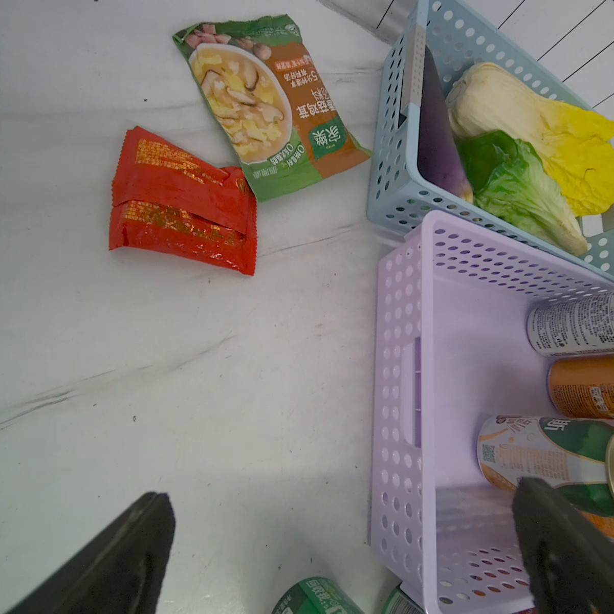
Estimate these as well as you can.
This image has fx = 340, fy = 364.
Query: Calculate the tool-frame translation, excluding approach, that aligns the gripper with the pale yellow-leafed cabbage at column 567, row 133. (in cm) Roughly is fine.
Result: Right: 26 cm; up: 8 cm.
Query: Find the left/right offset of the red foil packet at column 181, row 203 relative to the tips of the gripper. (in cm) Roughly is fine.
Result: Left: 9 cm.
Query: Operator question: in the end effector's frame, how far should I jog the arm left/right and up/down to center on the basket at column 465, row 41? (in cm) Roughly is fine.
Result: Right: 15 cm; up: 16 cm.
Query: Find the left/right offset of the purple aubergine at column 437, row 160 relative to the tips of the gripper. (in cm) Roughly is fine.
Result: Right: 11 cm.
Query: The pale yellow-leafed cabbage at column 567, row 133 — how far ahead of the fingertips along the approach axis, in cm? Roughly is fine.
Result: 33 cm.
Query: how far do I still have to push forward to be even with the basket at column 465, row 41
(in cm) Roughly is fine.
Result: 37 cm.
